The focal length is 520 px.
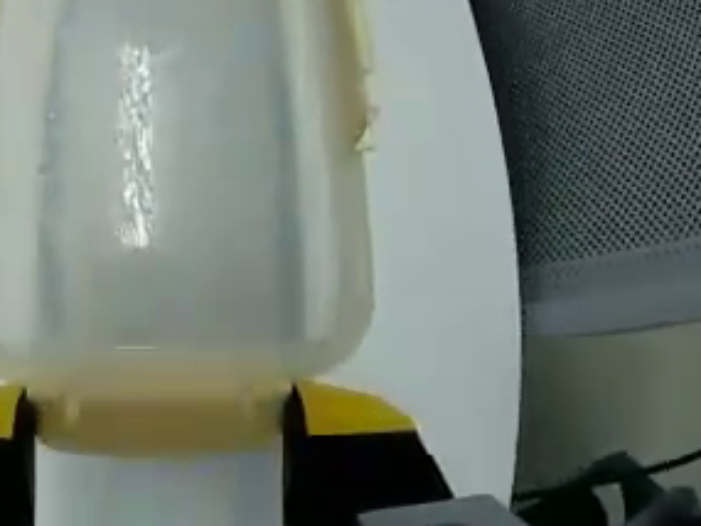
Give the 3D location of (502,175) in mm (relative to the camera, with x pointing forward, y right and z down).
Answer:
(269, 83, -41)

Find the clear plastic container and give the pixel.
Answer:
[146,116]

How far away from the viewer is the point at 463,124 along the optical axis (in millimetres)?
264

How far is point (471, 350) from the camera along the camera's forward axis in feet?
0.83

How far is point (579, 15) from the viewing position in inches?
10.16

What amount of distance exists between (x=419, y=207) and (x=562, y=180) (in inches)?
3.59

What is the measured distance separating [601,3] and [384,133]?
0.15 metres

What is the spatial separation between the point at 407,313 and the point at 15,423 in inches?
7.25

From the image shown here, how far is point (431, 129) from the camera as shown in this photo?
257mm

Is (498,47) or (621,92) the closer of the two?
(621,92)

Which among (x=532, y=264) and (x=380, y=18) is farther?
(x=532, y=264)

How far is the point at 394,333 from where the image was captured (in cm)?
24.1

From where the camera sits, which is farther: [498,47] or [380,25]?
[498,47]

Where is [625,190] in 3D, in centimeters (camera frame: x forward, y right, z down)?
(24.2, 14.5, -2.7)

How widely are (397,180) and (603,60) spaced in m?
0.14

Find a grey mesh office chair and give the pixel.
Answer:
(638, 45)

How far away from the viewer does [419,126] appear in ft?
0.84

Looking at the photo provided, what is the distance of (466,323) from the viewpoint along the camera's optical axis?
0.833ft

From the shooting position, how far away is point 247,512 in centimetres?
21.4

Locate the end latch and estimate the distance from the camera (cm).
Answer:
[158, 421], 11.1 cm
